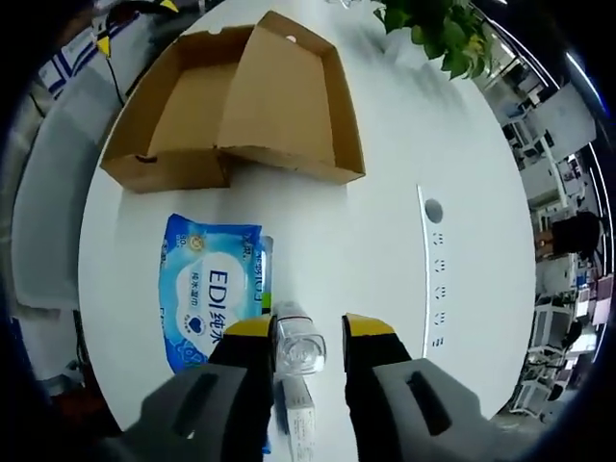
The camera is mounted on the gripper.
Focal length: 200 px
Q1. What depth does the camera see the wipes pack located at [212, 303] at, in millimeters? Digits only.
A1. 169

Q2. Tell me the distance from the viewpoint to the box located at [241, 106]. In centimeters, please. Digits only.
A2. 17.2

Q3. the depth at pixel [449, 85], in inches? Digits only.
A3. 16.6

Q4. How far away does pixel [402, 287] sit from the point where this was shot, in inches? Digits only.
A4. 9.6

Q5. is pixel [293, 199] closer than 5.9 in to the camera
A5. No

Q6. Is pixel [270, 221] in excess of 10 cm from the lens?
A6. Yes

